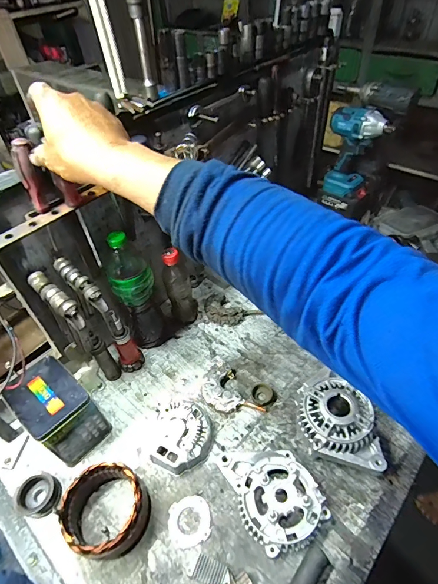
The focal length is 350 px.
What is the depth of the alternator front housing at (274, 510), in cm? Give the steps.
Edges: (228, 452), (275, 558)
Real size ≈ 17.3 cm
Size in the image = sqrt((275 - 228)^2 + (558 - 452)^2) = 116 px
Distance from the camera = focal length * real size / size in the image = 350 * 17.3 / 116 = 52.2 cm
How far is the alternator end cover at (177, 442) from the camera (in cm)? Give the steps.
Edges: (179, 400), (179, 475)
Real size ≈ 12.8 cm
Size in the image = 475 - 400 = 75 px
Distance from the camera = focal length * real size / size in the image = 350 * 12.8 / 75 = 59.7 cm
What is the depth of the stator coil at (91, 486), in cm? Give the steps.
Edges: (105, 462), (105, 560)
Real size ≈ 14.3 cm
Size in the image = 560 - 462 = 98 px
Distance from the camera = focal length * real size / size in the image = 350 * 14.3 / 98 = 51.1 cm
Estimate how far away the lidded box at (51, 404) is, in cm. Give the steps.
Edges: (26, 370), (95, 446)
Real size ≈ 17.3 cm
Size in the image = sqrt((95 - 26)^2 + (446 - 370)^2) = 103 px
Distance from the camera = focal length * real size / size in the image = 350 * 17.3 / 103 = 58.8 cm
